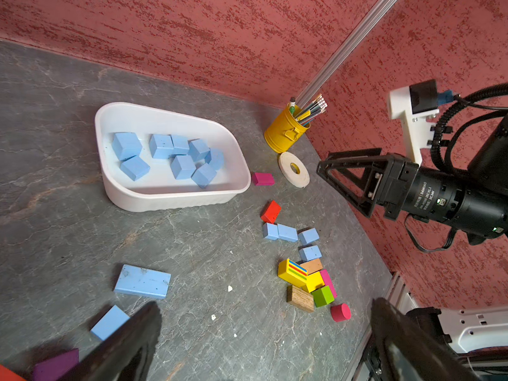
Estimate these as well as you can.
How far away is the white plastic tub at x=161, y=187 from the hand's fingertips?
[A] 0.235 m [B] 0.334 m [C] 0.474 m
[B]
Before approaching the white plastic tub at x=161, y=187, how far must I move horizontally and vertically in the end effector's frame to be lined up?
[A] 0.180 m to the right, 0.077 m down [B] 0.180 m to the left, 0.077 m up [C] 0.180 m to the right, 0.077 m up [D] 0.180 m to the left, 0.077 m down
[D]
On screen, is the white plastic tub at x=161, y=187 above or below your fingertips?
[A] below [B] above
[B]
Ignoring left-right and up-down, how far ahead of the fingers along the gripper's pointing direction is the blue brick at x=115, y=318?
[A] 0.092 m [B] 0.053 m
[A]
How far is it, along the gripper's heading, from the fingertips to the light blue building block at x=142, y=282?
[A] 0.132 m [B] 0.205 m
[A]
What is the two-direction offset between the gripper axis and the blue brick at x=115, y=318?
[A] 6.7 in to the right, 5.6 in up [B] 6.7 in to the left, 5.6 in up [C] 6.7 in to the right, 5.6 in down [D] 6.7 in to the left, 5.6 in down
[D]
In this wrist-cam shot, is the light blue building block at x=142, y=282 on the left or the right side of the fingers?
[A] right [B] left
[B]
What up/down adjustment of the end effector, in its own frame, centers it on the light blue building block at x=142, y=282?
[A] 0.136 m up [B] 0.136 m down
[B]
